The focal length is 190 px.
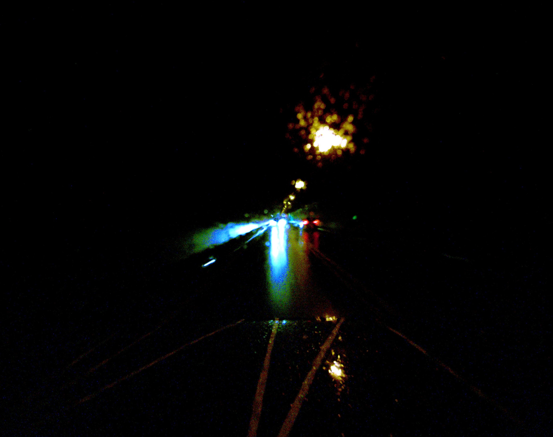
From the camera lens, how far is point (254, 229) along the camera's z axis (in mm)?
25813

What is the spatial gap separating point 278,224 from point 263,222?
5662mm

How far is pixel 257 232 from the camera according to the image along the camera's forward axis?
71.4 ft

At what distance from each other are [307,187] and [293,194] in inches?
198

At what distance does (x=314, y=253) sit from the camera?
8975mm

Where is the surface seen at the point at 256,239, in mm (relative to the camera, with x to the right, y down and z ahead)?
(-1731, 1500, 15626)

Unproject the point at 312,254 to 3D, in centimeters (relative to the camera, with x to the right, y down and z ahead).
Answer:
(158, 150, 867)

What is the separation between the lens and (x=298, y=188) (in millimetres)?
22386

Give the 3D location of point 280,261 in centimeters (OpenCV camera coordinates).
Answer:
(12, 156, 742)

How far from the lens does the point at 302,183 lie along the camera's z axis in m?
19.4

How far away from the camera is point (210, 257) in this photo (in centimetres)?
801

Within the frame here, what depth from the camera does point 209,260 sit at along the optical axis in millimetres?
7283

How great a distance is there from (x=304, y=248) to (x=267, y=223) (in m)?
41.0

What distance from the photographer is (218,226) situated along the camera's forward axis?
36.9 ft

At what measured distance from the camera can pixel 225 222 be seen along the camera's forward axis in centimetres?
1276
